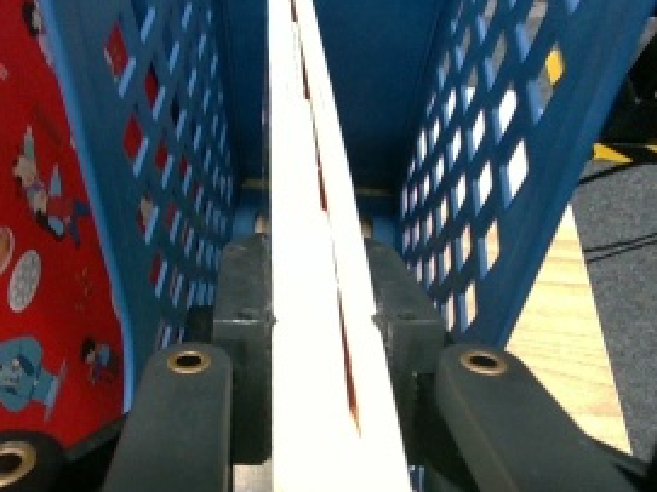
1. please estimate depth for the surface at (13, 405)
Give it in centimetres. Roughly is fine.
12 cm
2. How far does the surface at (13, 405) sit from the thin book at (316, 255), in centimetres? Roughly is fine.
9 cm
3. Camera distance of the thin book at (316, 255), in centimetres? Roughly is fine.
9 cm
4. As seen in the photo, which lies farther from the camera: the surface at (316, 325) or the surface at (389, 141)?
The surface at (389, 141)
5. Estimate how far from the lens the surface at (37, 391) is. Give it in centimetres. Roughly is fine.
13 cm
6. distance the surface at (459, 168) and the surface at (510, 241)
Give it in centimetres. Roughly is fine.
5 cm
